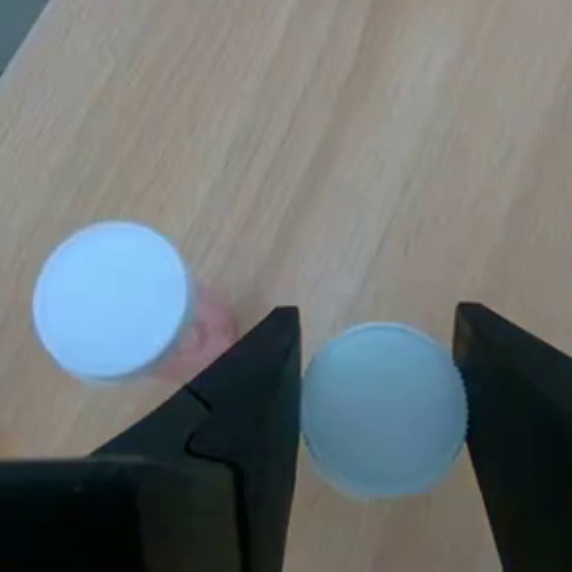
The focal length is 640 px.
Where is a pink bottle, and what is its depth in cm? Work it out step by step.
Position in the image: (110, 302)
Edge pixels: (63, 367), (183, 263)
Size in the image = sqrt((183 - 63)^2 + (367 - 263)^2) = 159 px
Real size ≈ 2.6 cm
Depth = focal length * real size / size in the image = 640 * 2.6 / 159 = 10.5 cm
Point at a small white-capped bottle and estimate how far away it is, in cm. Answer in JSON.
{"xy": [381, 410], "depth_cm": 9.3}
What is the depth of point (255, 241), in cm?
16.6
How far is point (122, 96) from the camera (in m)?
0.18
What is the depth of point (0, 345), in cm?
16.1
